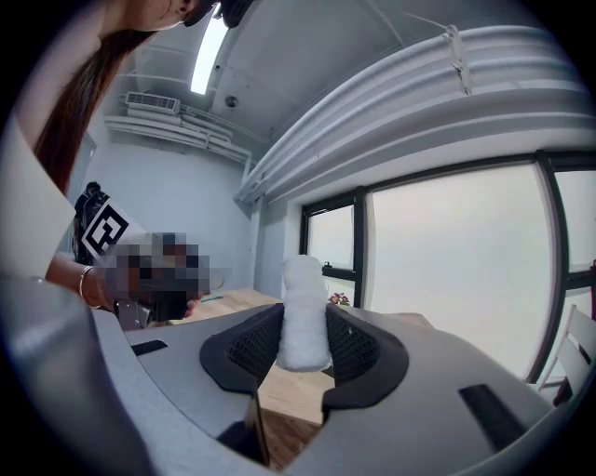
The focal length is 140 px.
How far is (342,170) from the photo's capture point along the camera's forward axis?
3.965 feet

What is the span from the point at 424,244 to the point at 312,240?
1271 millimetres

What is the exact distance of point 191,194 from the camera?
6.305 feet

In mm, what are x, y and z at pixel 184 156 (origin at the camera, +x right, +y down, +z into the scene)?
(-2052, -1372, 1831)

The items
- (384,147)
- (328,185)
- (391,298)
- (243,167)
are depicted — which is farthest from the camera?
(243,167)

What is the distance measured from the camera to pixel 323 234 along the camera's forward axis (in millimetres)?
1726

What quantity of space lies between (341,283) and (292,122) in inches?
95.06

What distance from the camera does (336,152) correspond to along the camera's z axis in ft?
3.854

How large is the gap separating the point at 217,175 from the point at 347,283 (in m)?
2.675

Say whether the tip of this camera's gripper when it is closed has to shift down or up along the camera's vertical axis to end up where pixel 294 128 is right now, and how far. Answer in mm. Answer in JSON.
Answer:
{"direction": "up", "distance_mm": 851}

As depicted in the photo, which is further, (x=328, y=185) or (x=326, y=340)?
(x=328, y=185)

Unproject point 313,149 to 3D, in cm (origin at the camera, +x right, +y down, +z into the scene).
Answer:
(9.0, -74.1, 109.7)

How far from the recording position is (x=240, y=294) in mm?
988

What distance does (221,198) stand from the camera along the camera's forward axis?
223.0 cm

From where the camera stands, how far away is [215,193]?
217.3cm

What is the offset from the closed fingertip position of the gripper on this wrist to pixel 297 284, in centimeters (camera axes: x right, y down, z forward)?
(0.3, -1.4, 0.1)

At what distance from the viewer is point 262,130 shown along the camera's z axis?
2.176 metres

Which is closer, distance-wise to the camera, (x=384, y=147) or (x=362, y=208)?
(x=384, y=147)

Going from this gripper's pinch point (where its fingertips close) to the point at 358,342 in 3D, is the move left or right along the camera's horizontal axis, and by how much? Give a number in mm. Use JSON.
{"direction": "right", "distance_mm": 38}

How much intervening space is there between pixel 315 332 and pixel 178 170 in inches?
115.28

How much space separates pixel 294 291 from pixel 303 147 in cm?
130.7

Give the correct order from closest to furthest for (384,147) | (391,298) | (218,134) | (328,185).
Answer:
(384,147) < (391,298) < (328,185) < (218,134)

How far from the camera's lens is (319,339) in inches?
3.44

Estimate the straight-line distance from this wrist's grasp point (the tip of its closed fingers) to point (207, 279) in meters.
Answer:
0.128

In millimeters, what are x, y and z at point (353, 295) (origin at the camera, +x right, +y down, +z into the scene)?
(498, 592, 1283)

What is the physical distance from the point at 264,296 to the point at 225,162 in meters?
2.529

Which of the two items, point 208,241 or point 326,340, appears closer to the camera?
point 326,340
